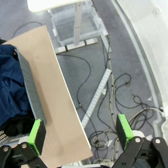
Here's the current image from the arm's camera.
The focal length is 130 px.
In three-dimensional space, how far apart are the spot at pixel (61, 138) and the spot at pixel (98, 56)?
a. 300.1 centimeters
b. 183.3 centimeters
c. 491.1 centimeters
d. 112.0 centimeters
d. 112.0 centimeters
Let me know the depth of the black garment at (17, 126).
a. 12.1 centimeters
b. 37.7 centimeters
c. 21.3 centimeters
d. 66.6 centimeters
b. 37.7 centimeters
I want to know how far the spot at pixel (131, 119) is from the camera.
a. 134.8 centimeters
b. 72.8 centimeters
a. 134.8 centimeters
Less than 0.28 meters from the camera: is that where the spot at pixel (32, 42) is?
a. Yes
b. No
b. No
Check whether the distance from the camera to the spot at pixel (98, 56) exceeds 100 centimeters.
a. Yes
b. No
a. Yes
